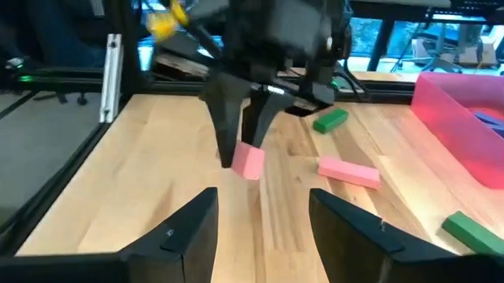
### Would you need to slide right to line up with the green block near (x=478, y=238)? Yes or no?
Yes.

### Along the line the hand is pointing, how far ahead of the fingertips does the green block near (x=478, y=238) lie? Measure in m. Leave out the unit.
0.126

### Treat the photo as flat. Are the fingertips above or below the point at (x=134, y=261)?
Above.

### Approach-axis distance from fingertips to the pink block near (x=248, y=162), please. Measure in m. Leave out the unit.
0.117

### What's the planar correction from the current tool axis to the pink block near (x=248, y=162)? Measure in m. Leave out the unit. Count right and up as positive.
(-0.008, -0.034)

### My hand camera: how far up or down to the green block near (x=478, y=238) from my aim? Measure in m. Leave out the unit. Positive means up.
-0.119

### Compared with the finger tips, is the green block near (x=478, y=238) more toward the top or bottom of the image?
Bottom.

